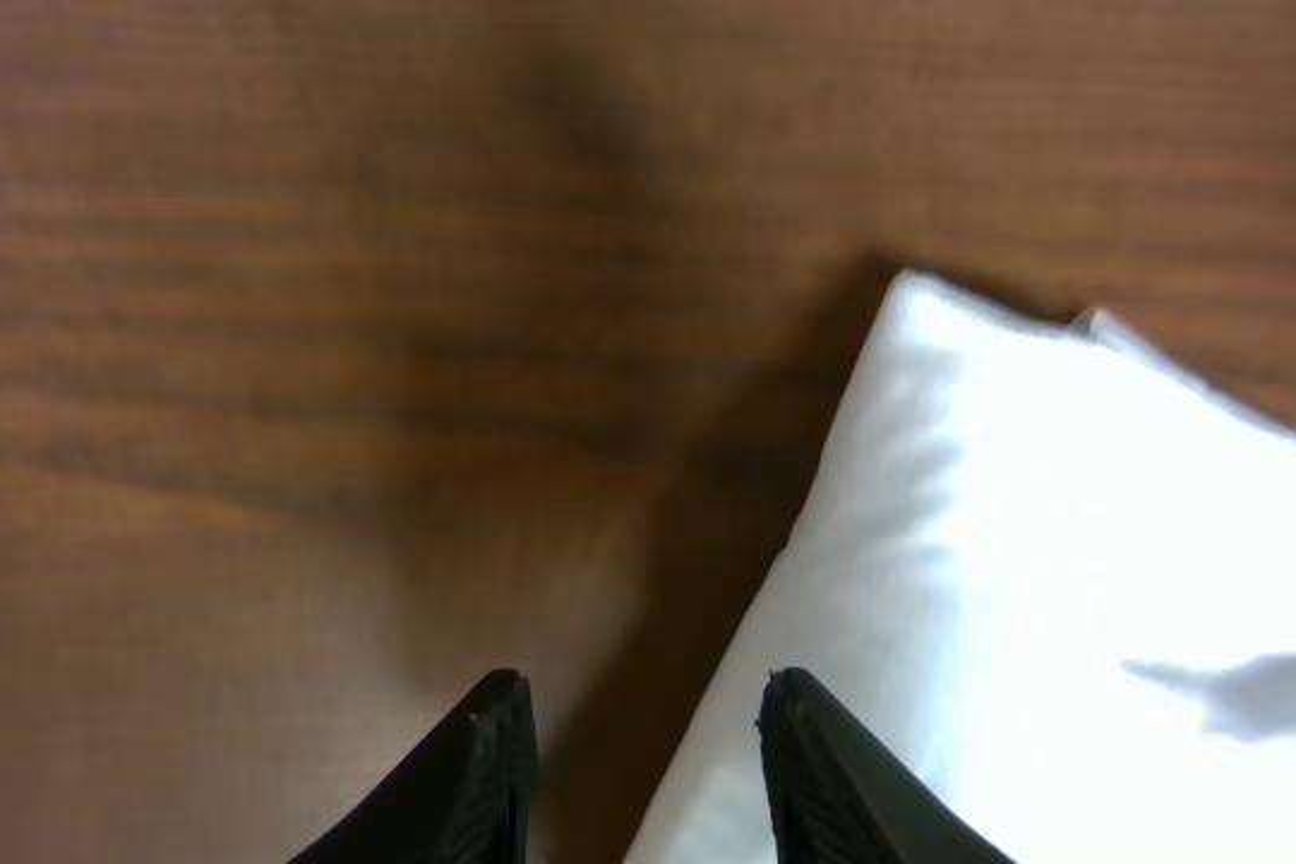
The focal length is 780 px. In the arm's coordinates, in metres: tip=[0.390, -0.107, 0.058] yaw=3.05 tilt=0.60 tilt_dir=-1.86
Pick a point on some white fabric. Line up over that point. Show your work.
White fabric: pixel (1074, 541)
Going straight down, the gripper lands at: (603, 637)
Gap right in the picture ≈ 0.103 m
Gap up in the picture ≈ 0.020 m
Picture right, in the arm's axes = (cos(yaw), sin(yaw)) = (cos(3.05), sin(3.05)) = (-0.996, 0.091)
Picture up, in the arm's axes = (-sin(yaw), cos(yaw)) = (-0.091, -0.996)
Move = gap right × picture right + gap up × picture up = 0.103 × (-0.996, 0.091) + 0.020 × (-0.091, -0.996) = (-0.104, -0.011) m
New position = tip + move = (0.390, -0.107) + (-0.104, -0.011) = (0.286, -0.118) m
Length of the move = √((-0.104)² + (-0.011)²) = 0.105 m
Already lined up (within 0.02 m)? 0.105 ≥ 0.02, so no
